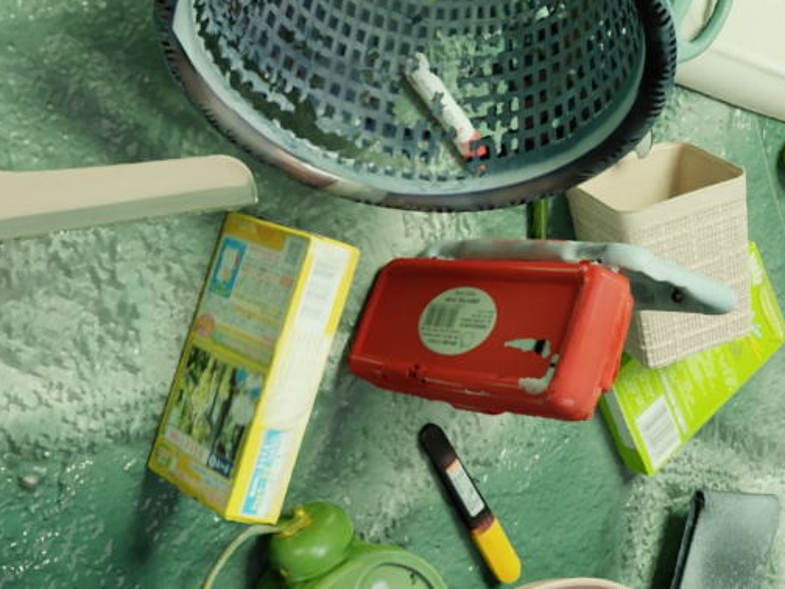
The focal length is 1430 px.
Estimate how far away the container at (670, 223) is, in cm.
88.7
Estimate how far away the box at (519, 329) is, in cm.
75.3
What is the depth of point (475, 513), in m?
0.857
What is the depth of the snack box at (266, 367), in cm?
71.3
